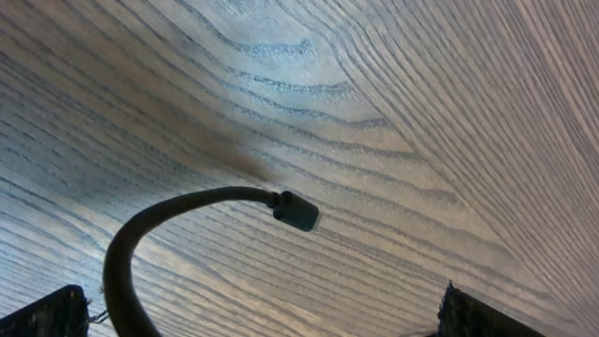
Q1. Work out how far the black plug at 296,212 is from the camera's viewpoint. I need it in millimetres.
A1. I'd estimate 198 mm.

